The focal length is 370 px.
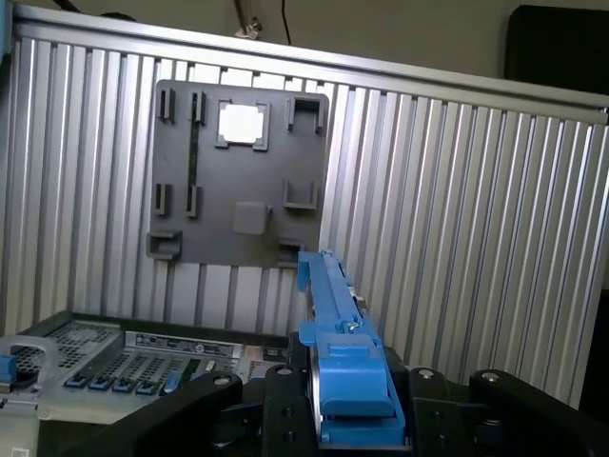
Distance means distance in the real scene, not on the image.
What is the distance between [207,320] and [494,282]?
381 millimetres

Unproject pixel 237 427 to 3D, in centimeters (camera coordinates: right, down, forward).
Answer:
(-1.8, 5.0, 9.4)

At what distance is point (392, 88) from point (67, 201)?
42.7cm

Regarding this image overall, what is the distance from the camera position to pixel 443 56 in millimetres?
1277

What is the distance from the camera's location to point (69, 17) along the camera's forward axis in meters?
0.435

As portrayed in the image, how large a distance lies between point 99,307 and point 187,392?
0.445 meters

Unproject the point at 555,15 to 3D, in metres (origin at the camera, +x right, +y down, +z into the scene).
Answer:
(0.817, -0.705, 1.212)

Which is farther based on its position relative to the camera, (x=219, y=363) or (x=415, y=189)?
(x=415, y=189)

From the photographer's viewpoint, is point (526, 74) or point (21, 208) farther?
point (526, 74)

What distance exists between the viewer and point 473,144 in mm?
479

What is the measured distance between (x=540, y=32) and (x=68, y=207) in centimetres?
144.6

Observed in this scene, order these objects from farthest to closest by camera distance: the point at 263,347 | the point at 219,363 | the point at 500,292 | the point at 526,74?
1. the point at 526,74
2. the point at 500,292
3. the point at 263,347
4. the point at 219,363

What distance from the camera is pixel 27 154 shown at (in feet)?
1.463

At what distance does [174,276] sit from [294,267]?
156mm

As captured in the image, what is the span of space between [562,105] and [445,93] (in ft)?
0.539

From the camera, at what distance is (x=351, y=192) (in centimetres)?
47.4

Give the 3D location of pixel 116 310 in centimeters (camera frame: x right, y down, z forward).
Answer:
(-24.0, 10.1, 46.8)

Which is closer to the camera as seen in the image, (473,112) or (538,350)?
(473,112)

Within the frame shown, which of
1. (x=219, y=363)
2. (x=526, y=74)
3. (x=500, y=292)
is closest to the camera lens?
(x=219, y=363)

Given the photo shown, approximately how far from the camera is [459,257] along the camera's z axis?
49.0 cm

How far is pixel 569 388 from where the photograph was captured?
0.520 metres

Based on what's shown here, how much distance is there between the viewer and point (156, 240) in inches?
16.93

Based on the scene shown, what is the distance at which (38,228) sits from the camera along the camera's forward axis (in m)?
0.454
